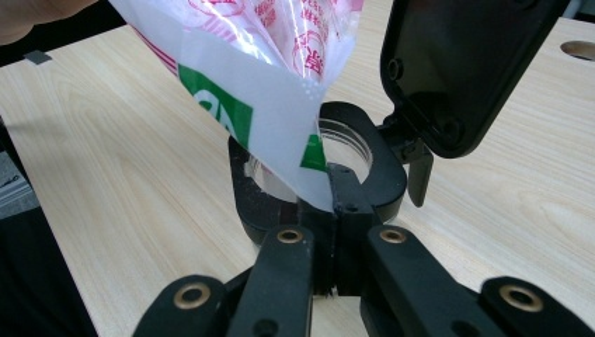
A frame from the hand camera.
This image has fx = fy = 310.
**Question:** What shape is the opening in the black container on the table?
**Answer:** Round

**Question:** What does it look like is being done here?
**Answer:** A plastic packet is being held over an open container, apparently to empty it or put it in.

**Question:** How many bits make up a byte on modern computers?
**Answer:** Eight bits

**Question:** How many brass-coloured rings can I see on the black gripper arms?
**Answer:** There are four brass-coloured rings.

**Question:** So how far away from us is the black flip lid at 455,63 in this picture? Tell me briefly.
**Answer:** Close to 10.9cm.

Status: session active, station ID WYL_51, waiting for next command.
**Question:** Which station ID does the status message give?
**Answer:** WYL_51

